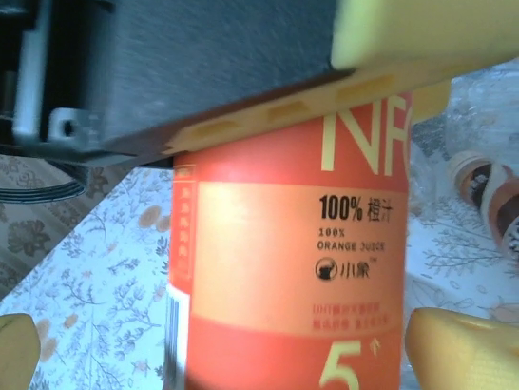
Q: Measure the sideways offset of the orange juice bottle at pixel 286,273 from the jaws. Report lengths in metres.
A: 0.011 metres to the right
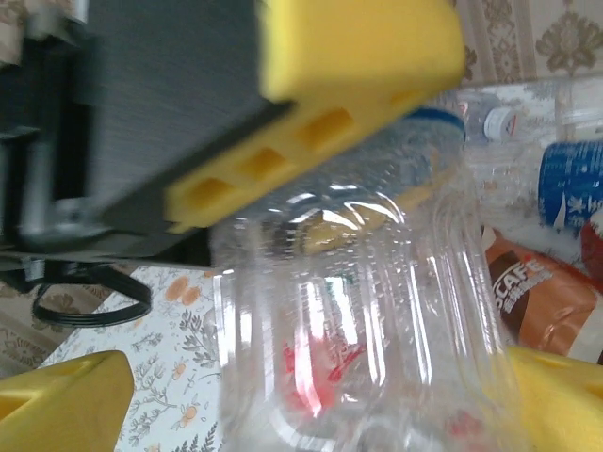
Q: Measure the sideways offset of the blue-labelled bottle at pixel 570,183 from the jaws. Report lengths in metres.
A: 0.180 metres to the right
